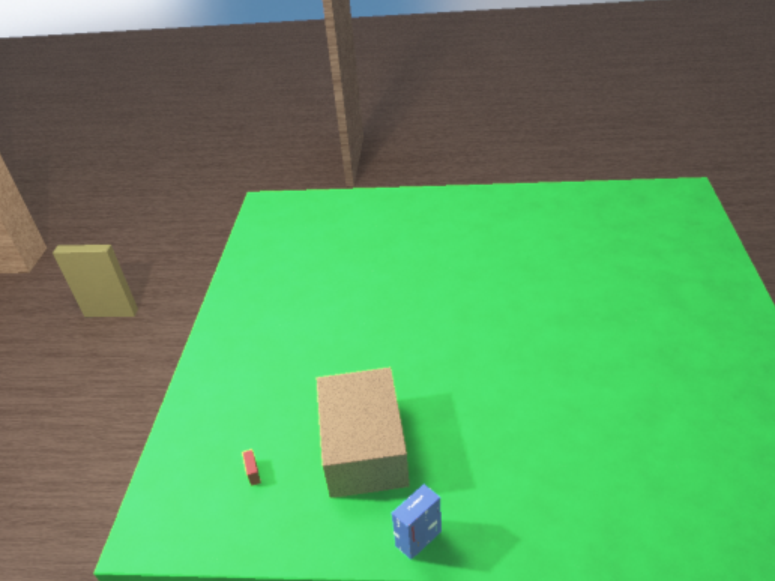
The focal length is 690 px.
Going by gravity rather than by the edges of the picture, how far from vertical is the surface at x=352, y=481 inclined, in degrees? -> 0 degrees
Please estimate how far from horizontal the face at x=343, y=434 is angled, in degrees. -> 0 degrees
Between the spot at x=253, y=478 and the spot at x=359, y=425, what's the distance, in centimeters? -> 20 centimetres
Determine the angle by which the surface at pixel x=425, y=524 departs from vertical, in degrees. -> 0 degrees
